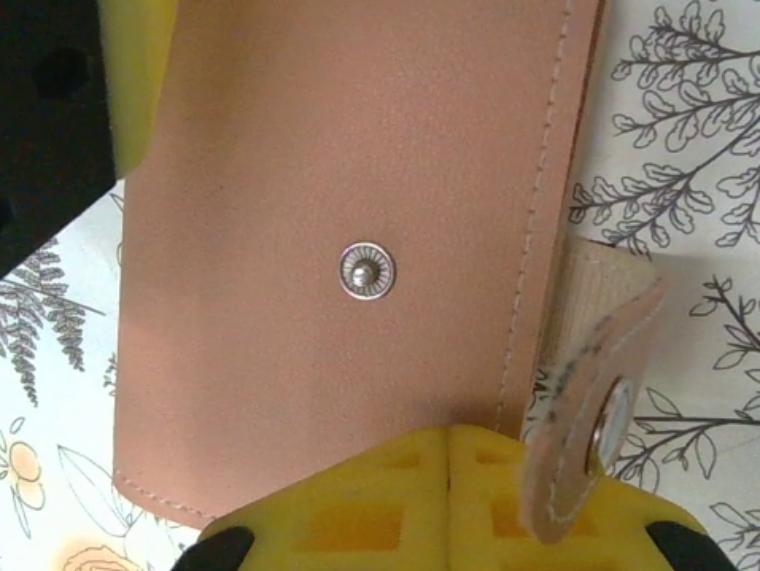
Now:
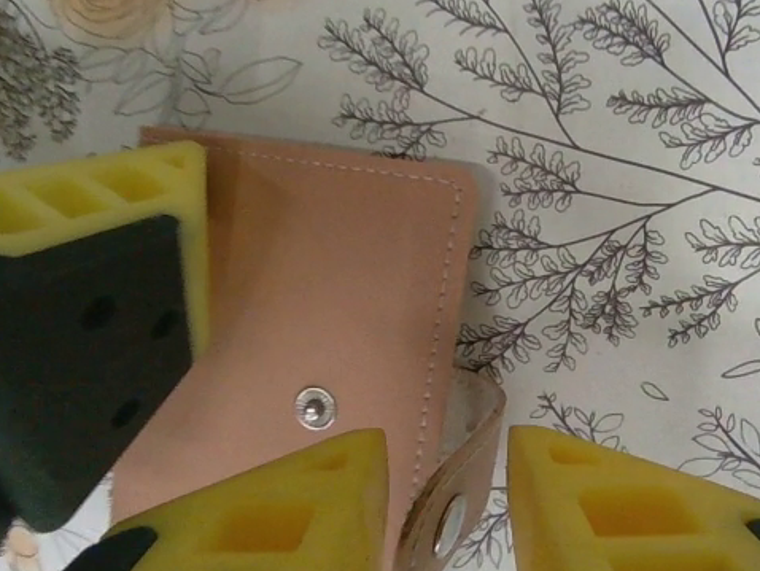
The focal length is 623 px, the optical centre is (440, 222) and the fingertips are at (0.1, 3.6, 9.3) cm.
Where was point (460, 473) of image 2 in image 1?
[624, 345]
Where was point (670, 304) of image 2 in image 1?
out of view
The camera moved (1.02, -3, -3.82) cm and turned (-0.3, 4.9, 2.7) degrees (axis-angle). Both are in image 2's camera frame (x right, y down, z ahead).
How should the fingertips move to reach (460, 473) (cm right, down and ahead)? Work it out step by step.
Same point in image 1: (624, 345)
Lens distortion: small
With the camera's turn undone = (624, 345) rotated by (0.3, -4.9, -2.7) degrees = (573, 332)
Disparity in y = 332 - 473 = -141 px
Pixels from centre = 332 - 222 = 110 px
Depth = (focal length * move down - pixels from centre * move ahead) / disparity = (623 * (-3) - 110 * (-3.82)) / (-141) = (-1869 - (-420.2)) / (-141) = -1448.8 / (-141) = 10.3 cm
Right of the camera = (x - centre x) * depth / focal length = (460 - 440) * 10.3 / 623 = 0.3 cm
Down from the camera = (y - centre y) * depth / focal length = (473 - 222) * 10.3 / 623 = 4.1 cm
Offset = (right, down, depth) - fingertips = (0.3, 4.1, 10.3) - (0.1, 3.6, 9.3) = (0.2, 0.5, 1.0) cm
Would closing now pinch that exact spot? maybe
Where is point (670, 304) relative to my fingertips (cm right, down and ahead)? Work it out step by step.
Same point in image 1: out of view, so can't triangulate
Depth: about 12.1 cm
Right of the camera = (x - centre x) * depth / focal length = (670 - 440) * 12.1 / 623 = 4.5 cm
Down from the camera = (y - centre y) * depth / focal length = (304 - 222) * 12.1 / 623 = 1.6 cm
Offset = (right, down, depth) - fingertips = (4.5, 1.6, 12.1) - (0.1, 3.6, 9.3) = (4.4, -2.0, 2.8) cm
Would closing now pinch that exact spot? no
